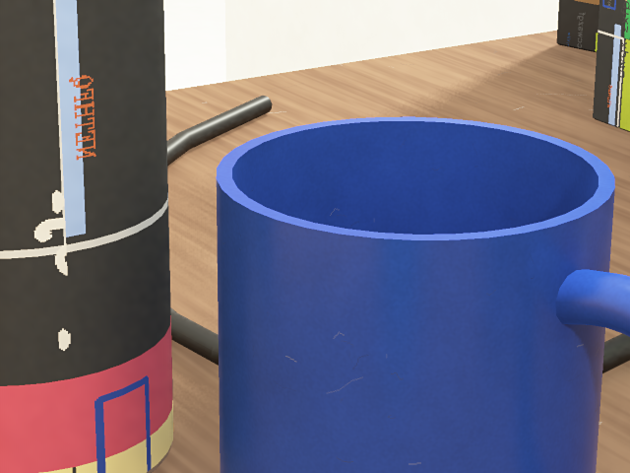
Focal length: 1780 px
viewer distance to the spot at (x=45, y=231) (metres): 0.34
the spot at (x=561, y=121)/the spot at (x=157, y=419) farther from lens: spot at (x=561, y=121)
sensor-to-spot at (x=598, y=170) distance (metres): 0.34
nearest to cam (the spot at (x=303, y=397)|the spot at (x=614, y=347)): spot at (x=303, y=397)
